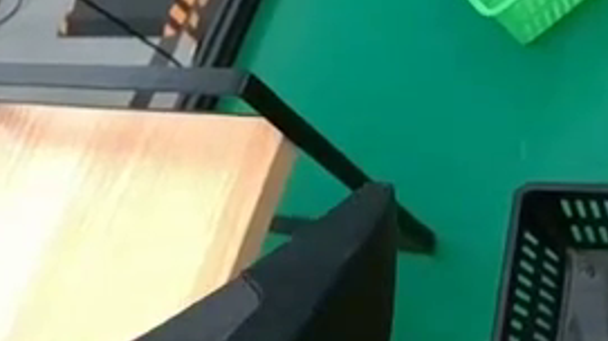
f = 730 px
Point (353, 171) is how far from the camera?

roughly 33.6 centimeters

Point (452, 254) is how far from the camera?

roughly 40.8 centimeters

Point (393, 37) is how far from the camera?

roughly 50.1 centimeters

